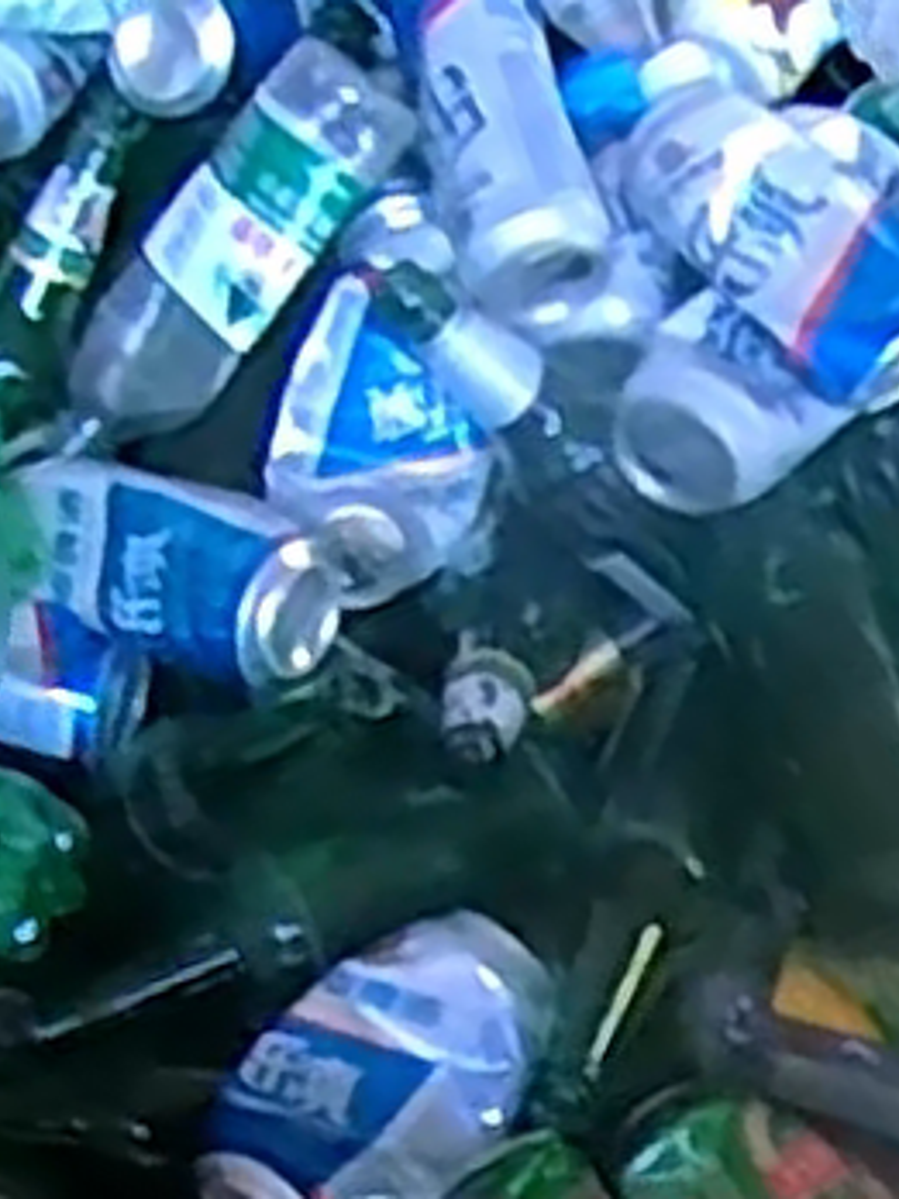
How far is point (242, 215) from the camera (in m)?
0.966
